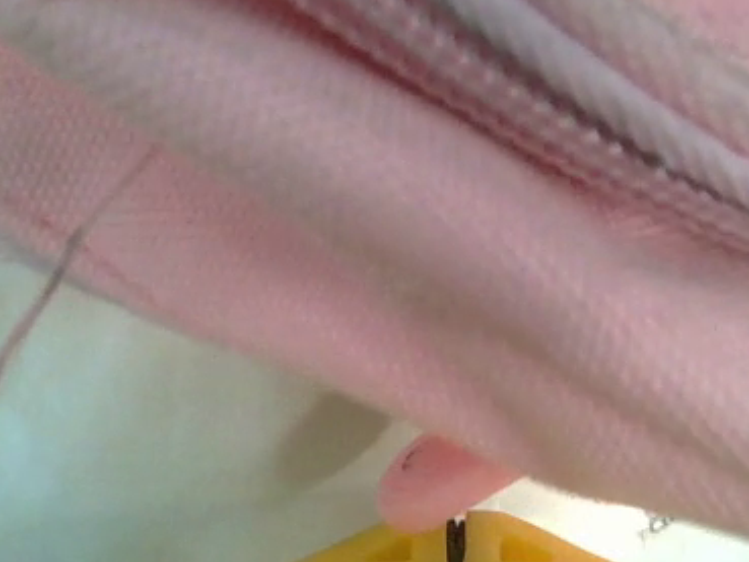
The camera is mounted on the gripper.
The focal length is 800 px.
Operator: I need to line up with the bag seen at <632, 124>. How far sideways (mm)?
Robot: right by 14 mm
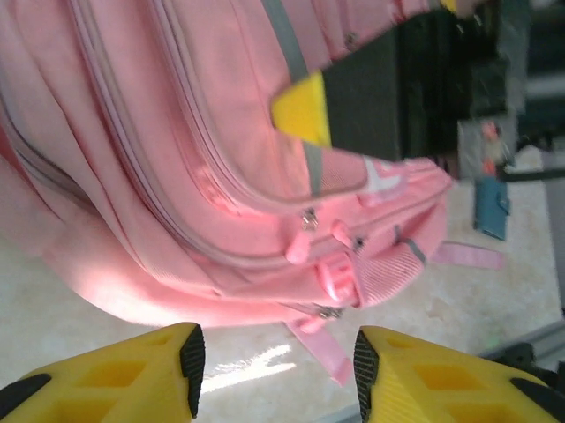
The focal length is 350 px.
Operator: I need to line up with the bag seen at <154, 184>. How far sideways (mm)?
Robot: left by 66 mm
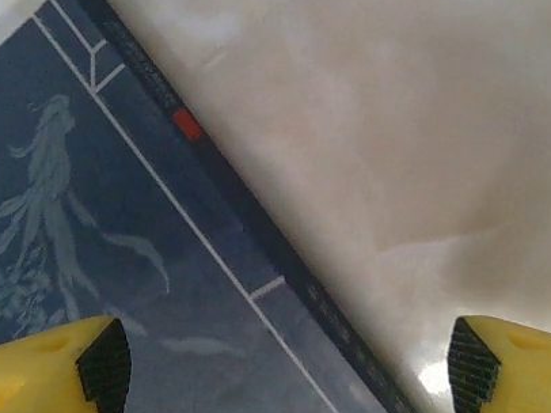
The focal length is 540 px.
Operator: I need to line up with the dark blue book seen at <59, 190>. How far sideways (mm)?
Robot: left by 46 mm
